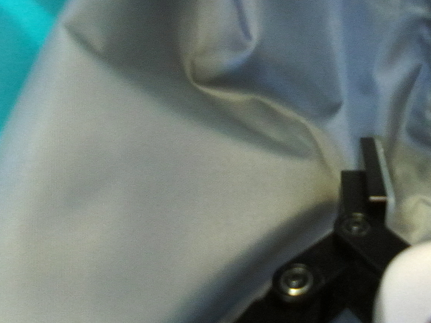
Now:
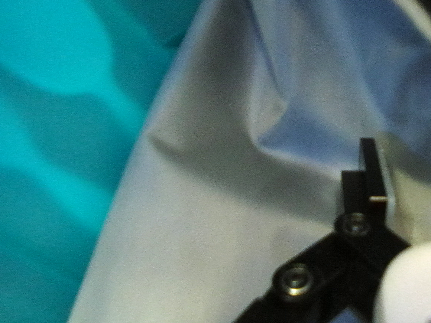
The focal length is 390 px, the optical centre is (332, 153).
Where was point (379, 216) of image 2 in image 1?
on the gripper
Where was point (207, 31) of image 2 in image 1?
out of view
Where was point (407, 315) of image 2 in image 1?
on the gripper
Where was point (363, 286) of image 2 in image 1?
on the gripper
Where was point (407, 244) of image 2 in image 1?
on the gripper
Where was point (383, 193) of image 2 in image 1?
on the gripper
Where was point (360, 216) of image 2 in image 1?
on the gripper
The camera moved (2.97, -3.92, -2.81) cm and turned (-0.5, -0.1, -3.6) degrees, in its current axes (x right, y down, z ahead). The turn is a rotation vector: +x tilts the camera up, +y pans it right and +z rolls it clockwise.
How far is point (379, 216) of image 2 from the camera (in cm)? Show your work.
Same point in image 1: it moves with the camera, so can't triangulate
Depth ~ 11.0 cm
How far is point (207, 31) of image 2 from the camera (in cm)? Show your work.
Same point in image 1: out of view, so can't triangulate
Depth ~ 16.1 cm
